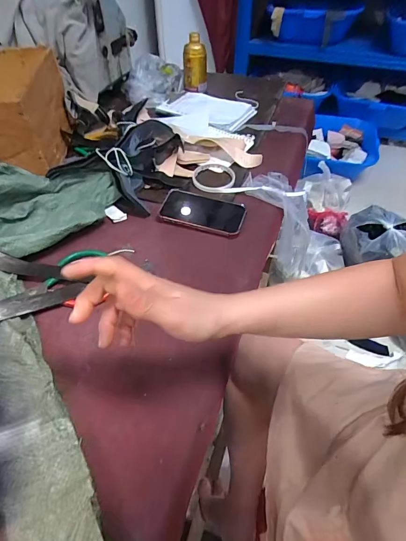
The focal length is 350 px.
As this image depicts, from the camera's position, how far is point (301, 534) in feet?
1.354

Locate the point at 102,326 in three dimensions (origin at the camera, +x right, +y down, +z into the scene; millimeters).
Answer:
(-95, 53, 330)

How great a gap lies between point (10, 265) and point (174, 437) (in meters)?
0.349

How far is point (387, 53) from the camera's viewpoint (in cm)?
167.2

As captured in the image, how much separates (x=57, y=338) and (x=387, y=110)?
2.180 m

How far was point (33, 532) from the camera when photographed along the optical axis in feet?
1.067

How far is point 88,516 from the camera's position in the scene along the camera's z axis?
32.1 cm

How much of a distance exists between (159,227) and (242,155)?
25.9 cm

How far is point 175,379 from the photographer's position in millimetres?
432

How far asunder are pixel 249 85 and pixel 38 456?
1078 mm

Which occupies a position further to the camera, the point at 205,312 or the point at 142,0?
the point at 142,0

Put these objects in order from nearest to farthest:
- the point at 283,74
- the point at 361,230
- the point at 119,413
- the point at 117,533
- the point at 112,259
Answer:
the point at 112,259, the point at 117,533, the point at 119,413, the point at 361,230, the point at 283,74

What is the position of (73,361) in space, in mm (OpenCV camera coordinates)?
(-166, 117, 446)

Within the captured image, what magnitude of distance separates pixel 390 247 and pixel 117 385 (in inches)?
43.43

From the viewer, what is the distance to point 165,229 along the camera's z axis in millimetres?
616

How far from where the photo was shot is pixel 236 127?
83.8 centimetres

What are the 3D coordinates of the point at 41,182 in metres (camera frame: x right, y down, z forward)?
(-0.291, -0.159, 0.628)

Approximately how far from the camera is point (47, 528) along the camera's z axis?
325 millimetres

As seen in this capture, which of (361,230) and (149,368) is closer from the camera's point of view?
(149,368)

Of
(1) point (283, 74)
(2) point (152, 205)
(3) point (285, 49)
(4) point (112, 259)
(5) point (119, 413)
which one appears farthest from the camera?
(1) point (283, 74)

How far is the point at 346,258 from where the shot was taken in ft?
4.430

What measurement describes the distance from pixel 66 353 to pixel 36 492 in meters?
0.157

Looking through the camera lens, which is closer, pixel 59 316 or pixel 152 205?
pixel 59 316
